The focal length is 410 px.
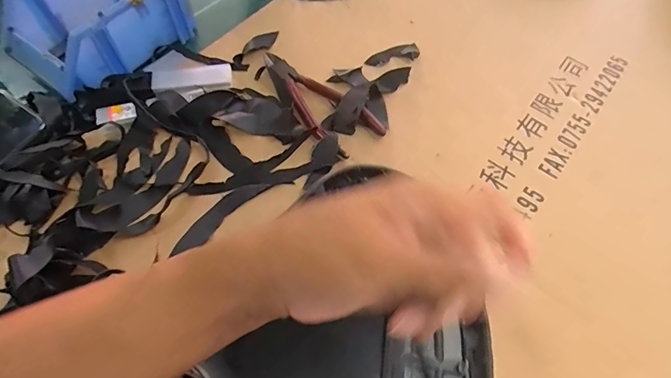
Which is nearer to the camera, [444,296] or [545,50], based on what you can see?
[444,296]

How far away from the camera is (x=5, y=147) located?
0.381 metres

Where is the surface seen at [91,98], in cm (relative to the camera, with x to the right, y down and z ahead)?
(-24.6, -9.1, 40.8)

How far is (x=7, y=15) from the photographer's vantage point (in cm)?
42.3

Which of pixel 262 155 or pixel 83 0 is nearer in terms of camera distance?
pixel 262 155

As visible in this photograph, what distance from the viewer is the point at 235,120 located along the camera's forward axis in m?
0.400

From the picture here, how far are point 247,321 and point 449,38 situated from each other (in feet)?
1.400

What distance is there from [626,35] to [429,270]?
0.547 meters

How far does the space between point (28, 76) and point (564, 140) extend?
0.588 meters

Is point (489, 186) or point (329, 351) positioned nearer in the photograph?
point (329, 351)

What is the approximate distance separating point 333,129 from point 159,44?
9.12 inches

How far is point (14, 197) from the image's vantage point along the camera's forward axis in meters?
0.338

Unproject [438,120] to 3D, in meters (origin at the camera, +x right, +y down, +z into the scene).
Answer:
(0.108, -0.071, 0.422)

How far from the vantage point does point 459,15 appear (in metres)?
0.544

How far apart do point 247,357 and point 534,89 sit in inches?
15.64

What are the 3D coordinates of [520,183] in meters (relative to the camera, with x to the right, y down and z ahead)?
(0.175, -0.005, 0.383)

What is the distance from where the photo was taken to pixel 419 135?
409mm

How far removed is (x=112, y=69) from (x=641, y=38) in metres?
0.647

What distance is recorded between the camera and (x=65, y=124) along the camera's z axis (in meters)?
0.403

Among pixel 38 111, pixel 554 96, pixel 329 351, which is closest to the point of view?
pixel 329 351

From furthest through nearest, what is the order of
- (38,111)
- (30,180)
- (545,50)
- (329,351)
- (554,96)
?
(545,50)
(554,96)
(38,111)
(30,180)
(329,351)

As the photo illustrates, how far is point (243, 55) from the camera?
450 millimetres

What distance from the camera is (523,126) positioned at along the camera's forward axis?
1.371ft
